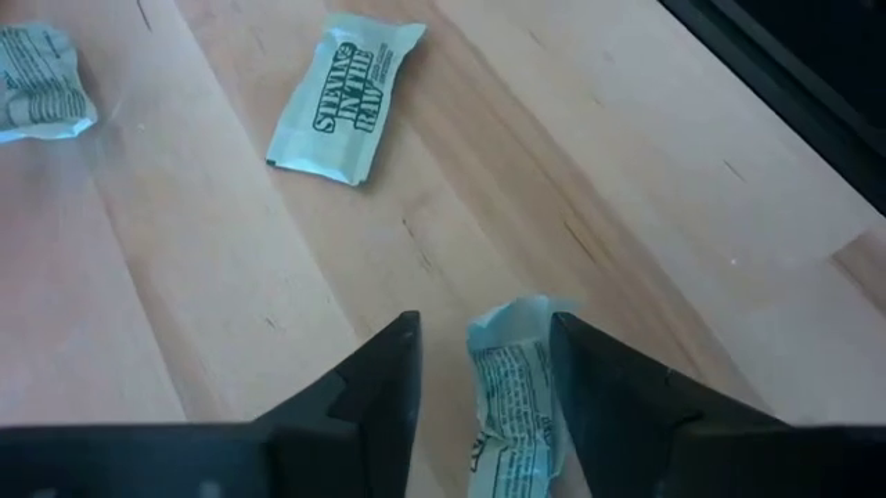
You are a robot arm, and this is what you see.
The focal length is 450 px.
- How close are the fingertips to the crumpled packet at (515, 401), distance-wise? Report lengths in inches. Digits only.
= 0.7
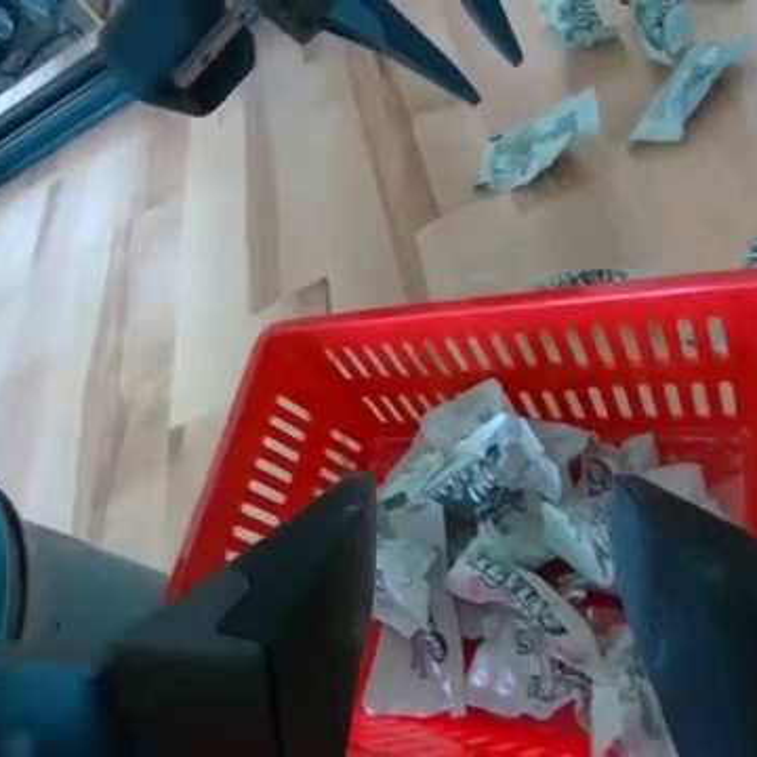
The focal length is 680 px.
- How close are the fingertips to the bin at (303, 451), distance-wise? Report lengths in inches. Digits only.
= 4.6
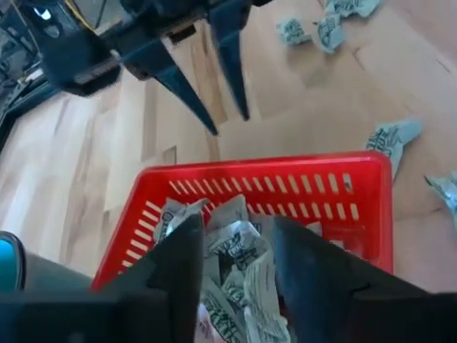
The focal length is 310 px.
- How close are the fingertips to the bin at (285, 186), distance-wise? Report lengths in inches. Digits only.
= 2.8
